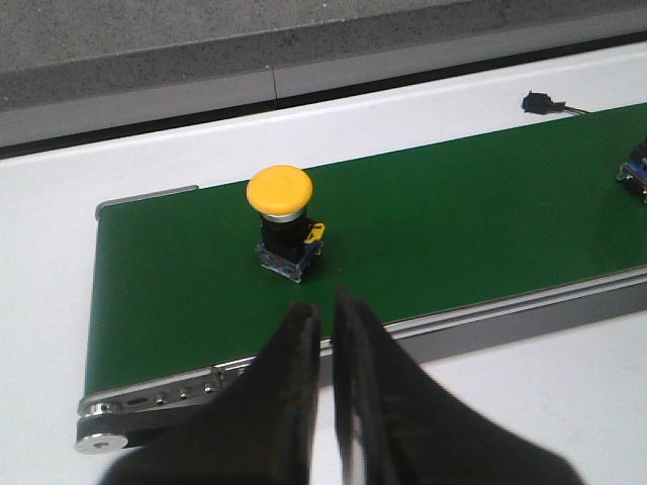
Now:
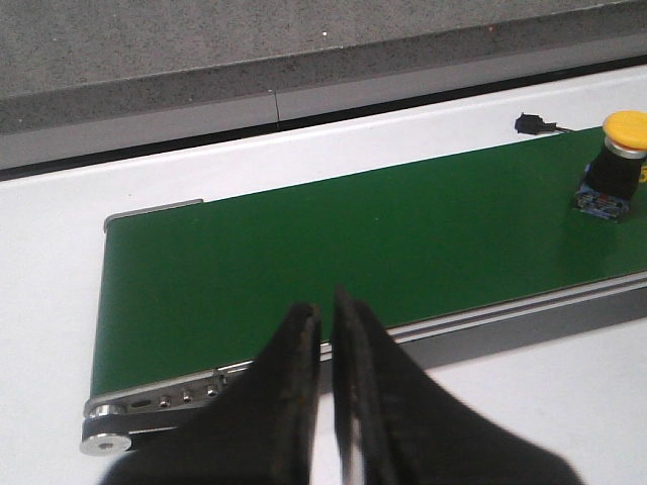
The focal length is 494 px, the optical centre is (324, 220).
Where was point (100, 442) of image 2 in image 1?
[95, 441]
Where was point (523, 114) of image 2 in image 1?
[531, 92]
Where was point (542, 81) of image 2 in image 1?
[551, 56]
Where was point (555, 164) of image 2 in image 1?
[566, 149]
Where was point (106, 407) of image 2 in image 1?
[101, 406]
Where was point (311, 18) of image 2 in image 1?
out of view
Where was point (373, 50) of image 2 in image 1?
[376, 23]
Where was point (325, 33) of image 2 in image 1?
[325, 5]
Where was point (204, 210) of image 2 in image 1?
[200, 197]
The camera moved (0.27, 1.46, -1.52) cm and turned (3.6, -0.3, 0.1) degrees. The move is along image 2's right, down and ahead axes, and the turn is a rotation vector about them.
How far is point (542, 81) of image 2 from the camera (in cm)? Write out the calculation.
Same point in image 1: (551, 56)
Lens distortion: small
Without the rotation = (551, 56) rotated by (-3.6, 0.3, -0.1) degrees = (550, 89)
Shift in x = 550 − 542 = 8 px, too small to triangulate
Depth by eye ≈ 62.4 cm
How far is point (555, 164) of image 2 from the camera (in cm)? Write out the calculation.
Same point in image 1: (566, 149)
Lens distortion: small
Without the rotation = (566, 149) rotated by (-3.6, 0.3, -0.1) degrees = (567, 180)
Shift in y = 180 − 164 = 16 px
Pixels from centre = 180 − 220 = -40 px
Depth = (focal length × move down − pixels from centre × move ahead) / shift = (494 × 1.46 − (-40) × (-1.52)) / 16 = (721.24 − 60.8) / 16 = 660.44 / 16 = 41.3 cm
